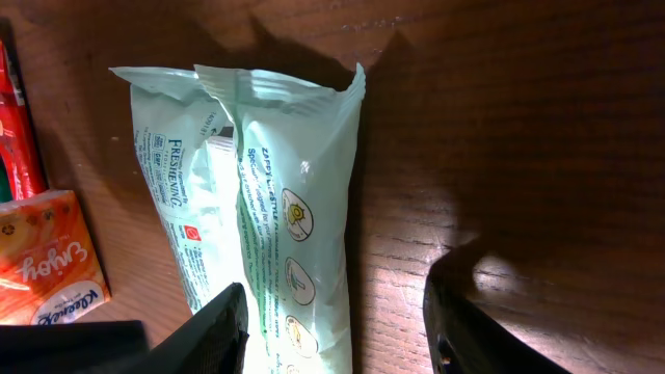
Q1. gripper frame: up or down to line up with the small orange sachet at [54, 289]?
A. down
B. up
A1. A. down

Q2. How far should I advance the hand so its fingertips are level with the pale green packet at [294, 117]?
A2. 7 millimeters.

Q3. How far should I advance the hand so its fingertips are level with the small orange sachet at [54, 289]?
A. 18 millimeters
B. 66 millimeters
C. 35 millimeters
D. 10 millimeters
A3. B. 66 millimeters

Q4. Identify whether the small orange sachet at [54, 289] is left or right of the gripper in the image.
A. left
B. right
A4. A. left

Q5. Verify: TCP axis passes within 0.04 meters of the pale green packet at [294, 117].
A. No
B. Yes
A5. A. No

